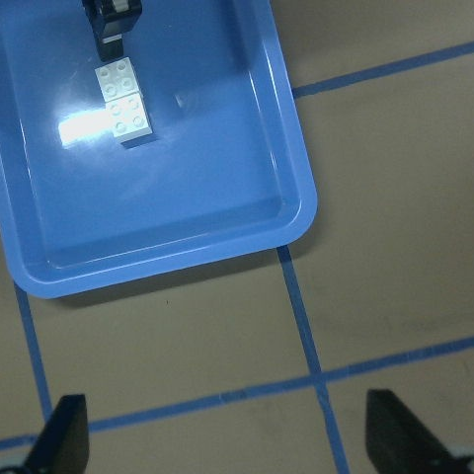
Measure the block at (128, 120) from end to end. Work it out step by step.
Physical size ≈ 3.5 cm
Endpoints: (122, 98), (134, 137)
Apparent size = √((134 - 122)² + (137 - 98)²) = 41 px
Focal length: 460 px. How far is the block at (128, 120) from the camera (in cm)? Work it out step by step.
Depth = focal length × physical size / apparent size = 460 × 3.5 / 41 = 39.3 cm
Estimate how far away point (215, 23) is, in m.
0.414
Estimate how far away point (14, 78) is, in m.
0.431
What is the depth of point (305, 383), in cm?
39.0
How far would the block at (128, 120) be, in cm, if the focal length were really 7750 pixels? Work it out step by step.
Depth = focal length × physical size / apparent size = 7750 × 3.5 / 41 = 661.6 cm
